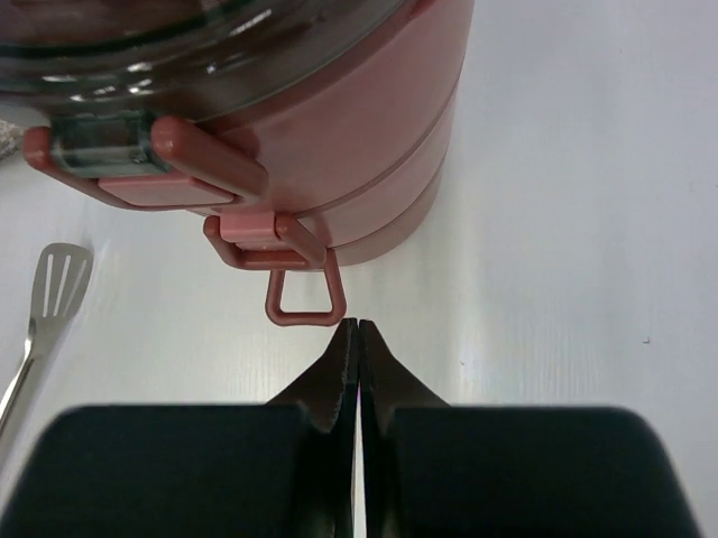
(1) Estimate depth: the point at 443,287. (Unit: millimeters) Answer in JSON.
Solution: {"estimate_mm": 301}
(2) Guess how far the point at 51,251 is from the lens. (Unit: millimeters) Answer in JSON.
Solution: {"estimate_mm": 301}
(3) distance camera the point at 680,268
(Unit: millimeters) Answer in JSON.
Solution: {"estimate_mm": 284}
(4) From the camera, how far is the point at 159,371 (millimeters)? Answer in JSON.
Solution: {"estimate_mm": 318}
(5) What is the distance between the camera and the point at 24,223 (millimeters)? Answer in JSON.
Solution: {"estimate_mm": 345}
(6) Camera-to-point at 574,370 range (millimeters)? Answer in JSON.
Solution: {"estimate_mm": 285}
(7) what is distance of the point at 603,58 to the camera
(Unit: millimeters) Answer in JSON.
Solution: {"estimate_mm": 305}
